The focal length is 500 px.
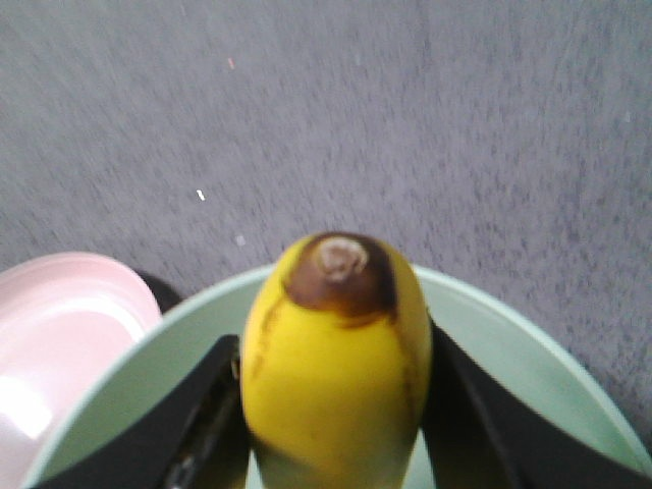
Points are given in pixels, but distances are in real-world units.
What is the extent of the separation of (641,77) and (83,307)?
1.325 ft

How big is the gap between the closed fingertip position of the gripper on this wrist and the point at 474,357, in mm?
84

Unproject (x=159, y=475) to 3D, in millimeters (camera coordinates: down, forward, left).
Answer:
(30, 63, 20)

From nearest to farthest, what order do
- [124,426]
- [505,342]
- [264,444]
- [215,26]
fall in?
[264,444]
[505,342]
[124,426]
[215,26]

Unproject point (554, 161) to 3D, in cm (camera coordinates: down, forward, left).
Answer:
(-4.5, 31.7, -14.5)

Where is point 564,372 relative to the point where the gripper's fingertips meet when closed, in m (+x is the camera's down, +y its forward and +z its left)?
(0.010, 0.035, -0.069)

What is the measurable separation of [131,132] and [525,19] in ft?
1.132

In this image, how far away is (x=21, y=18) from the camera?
663 mm

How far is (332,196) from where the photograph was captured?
347mm

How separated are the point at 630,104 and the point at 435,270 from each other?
0.173 m

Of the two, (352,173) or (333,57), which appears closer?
(352,173)

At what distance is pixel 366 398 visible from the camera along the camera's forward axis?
78mm

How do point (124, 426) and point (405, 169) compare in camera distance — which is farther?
point (405, 169)

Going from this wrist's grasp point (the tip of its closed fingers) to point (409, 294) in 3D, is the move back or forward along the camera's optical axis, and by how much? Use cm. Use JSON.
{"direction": "back", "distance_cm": 3.1}

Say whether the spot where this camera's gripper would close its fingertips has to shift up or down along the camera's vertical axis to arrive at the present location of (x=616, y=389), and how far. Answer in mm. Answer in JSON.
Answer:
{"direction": "down", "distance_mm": 40}

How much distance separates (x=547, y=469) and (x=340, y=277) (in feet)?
0.125

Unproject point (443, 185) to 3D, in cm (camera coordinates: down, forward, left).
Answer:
(-3.1, 32.8, -7.9)

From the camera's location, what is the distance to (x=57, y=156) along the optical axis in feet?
1.502

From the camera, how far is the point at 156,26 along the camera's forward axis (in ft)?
1.815

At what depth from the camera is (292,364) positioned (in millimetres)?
79

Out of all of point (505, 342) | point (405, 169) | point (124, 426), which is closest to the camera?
point (505, 342)

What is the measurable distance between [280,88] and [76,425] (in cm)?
32.0

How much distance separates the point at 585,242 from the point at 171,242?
0.266m

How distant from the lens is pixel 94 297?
338 millimetres

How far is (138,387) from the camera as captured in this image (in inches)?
7.88

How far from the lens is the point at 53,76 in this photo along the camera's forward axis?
0.546 metres

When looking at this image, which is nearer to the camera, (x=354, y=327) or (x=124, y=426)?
(x=354, y=327)
